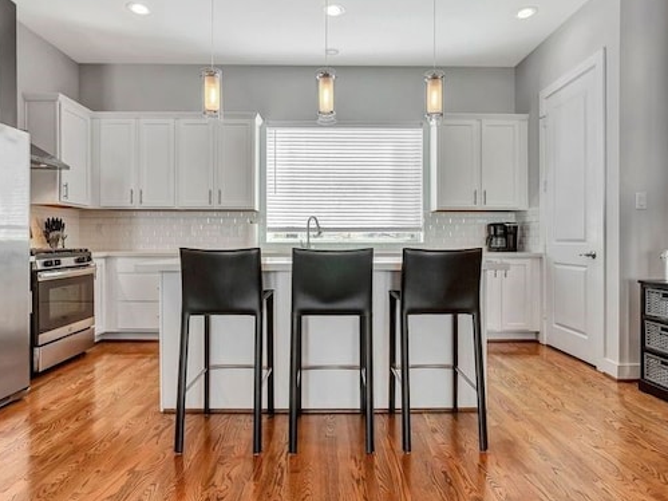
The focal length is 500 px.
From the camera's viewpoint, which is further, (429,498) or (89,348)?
(89,348)

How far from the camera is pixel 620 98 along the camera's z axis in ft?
11.7

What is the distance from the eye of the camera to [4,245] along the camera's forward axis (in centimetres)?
300

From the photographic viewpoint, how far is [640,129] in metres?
3.56

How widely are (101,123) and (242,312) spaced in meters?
3.70

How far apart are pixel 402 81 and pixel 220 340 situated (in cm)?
381

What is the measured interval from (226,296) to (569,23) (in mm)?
3820

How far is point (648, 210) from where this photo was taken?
355cm

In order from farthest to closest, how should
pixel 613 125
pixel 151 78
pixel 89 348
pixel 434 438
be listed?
pixel 151 78, pixel 89 348, pixel 613 125, pixel 434 438

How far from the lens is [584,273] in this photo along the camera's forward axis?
159 inches

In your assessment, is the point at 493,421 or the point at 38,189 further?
the point at 38,189

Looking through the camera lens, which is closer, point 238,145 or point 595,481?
point 595,481

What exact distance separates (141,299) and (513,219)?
4.01 meters

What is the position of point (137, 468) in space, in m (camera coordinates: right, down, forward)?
(-0.86, 0.95, 2.19)

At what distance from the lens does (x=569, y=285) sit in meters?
4.28

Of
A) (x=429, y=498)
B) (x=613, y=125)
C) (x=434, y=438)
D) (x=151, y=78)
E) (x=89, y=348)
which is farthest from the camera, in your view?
(x=151, y=78)

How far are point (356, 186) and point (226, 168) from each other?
1.43 metres

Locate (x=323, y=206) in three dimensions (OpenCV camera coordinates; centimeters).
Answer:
(-12, -48, 556)

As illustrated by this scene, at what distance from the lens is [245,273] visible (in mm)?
2397

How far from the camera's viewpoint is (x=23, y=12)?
166 inches

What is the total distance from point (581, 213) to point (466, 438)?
7.92ft

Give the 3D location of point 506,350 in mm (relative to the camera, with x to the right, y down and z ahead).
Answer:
(1610, 930, 4654)

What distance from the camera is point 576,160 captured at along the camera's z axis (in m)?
4.17
